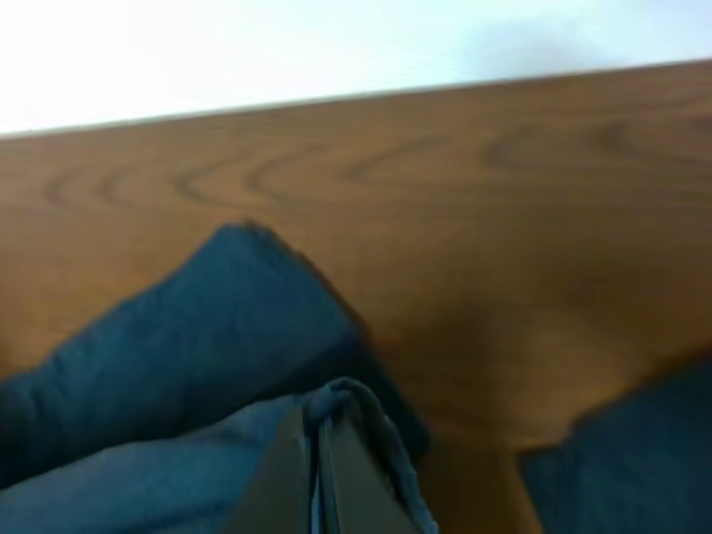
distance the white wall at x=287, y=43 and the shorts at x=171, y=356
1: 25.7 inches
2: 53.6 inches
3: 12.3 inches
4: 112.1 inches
3
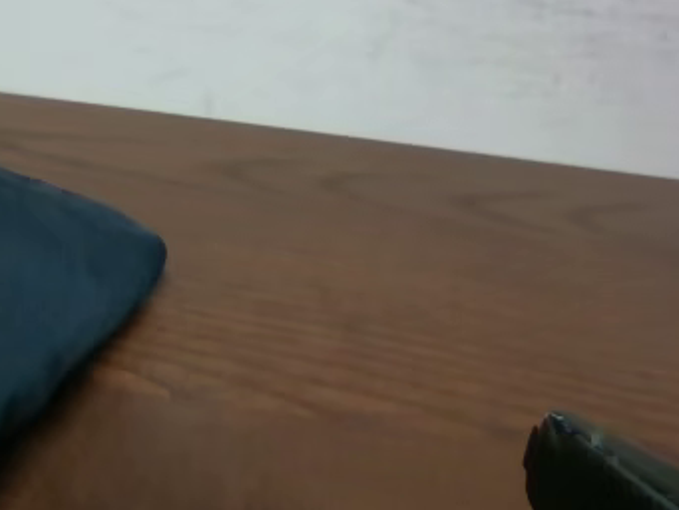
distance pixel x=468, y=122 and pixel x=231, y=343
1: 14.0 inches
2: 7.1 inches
1
